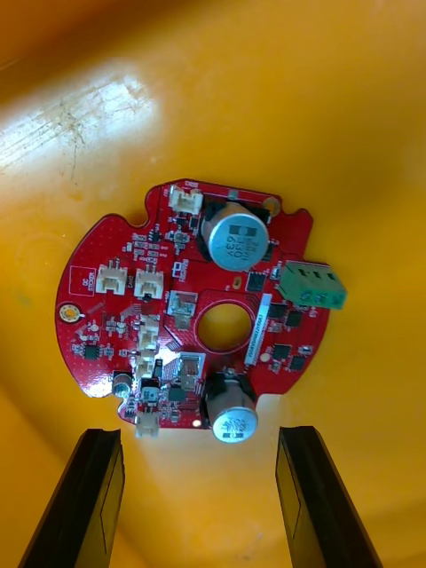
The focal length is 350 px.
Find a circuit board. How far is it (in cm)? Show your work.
Location: (141, 308)
Endpoints: (56, 328), (277, 288)
Size in pixels = sqrt((277 - 56)**2 + (328 - 288)**2) = 225 px
Actual size ~ 7.1 cm
Depth = focal length * actual size / size in pixels = 350 * 7.1 / 225 = 11.0 cm
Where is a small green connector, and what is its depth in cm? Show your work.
Location: (296, 282)
Endpoints: (280, 280), (344, 289)
Size in pixels = sqrt((344 - 280)**2 + (289 - 280)**2) = 65 px
Actual size ~ 1.9 cm
Depth = focal length * actual size / size in pixels = 350 * 1.9 / 65 = 10.2 cm
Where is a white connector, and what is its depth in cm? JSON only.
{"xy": [115, 280], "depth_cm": 10.0}
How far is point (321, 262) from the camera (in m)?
0.117
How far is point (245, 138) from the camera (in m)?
0.103
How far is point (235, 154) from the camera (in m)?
0.105
